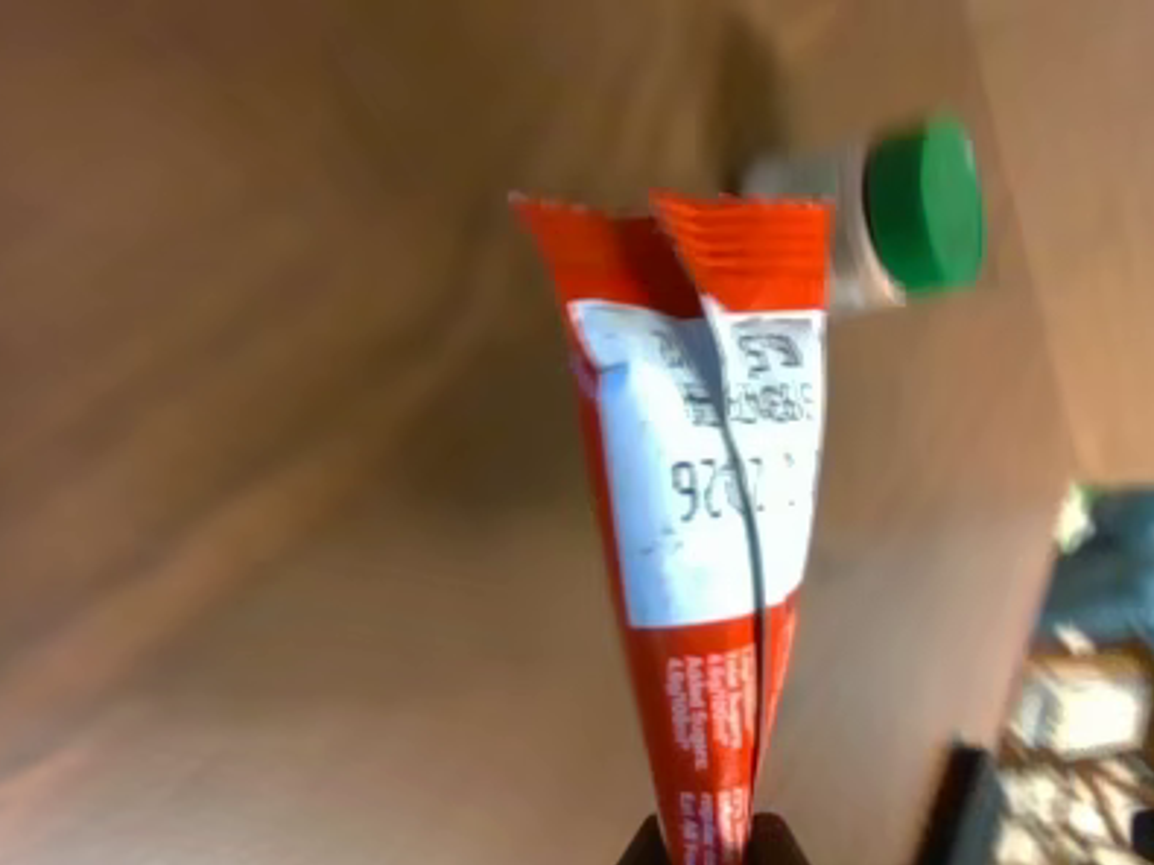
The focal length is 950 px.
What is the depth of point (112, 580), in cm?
19.6
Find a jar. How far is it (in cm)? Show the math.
Location: (901, 179)
Opposite edges: (852, 146), (890, 305)
Size in the image = sqrt((890 - 852)^2 + (305 - 146)^2) = 163 px
Actual size ≈ 6.0 cm
Distance from the camera = focal length * actual size / size in the image = 950 * 6.0 / 163 = 35.0 cm
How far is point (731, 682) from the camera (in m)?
0.08
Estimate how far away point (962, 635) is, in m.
0.59
